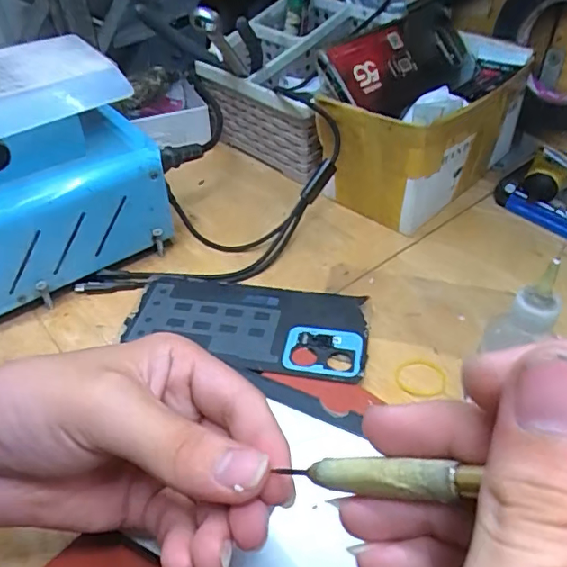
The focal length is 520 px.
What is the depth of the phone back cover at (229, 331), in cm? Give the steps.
Opposite edges: (126, 318), (367, 343)
Physical size: about 15.9 cm
Size in the image = sqrt((367 - 126)^2 + (343 - 318)^2) = 242 px
Distance = focal length * physical size / size in the image = 520 * 15.9 / 242 = 34.2 cm
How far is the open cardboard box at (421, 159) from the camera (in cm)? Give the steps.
Opposite edges: (317, 99), (531, 66)
Physical size: about 17.9 cm
Size in the image = sqrt((531 - 317)^2 + (99 - 66)^2) = 217 px
Distance = focal length * physical size / size in the image = 520 * 17.9 / 217 = 42.9 cm
